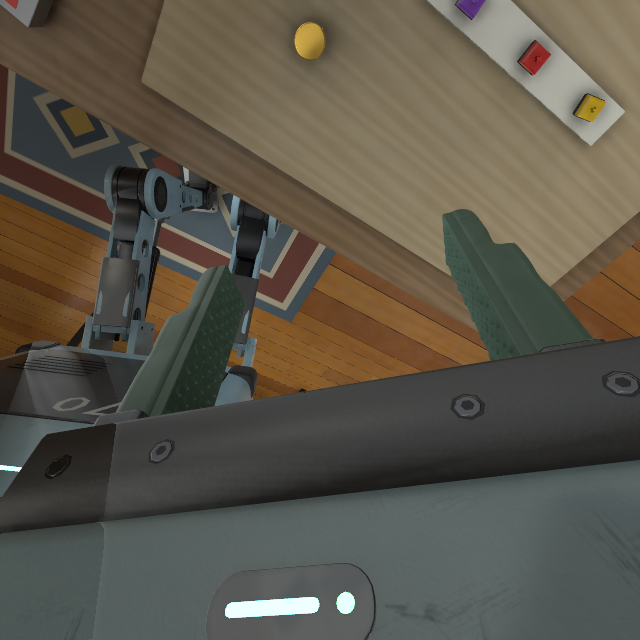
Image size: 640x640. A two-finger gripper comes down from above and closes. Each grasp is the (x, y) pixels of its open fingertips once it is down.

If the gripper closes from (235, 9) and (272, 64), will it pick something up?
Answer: No

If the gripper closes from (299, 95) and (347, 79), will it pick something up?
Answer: No

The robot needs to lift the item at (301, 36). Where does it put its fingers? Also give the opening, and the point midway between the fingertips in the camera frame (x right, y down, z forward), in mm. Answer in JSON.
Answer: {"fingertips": [[289, 11], [330, 67]], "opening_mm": 43, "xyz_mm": [-7, -201, 284]}

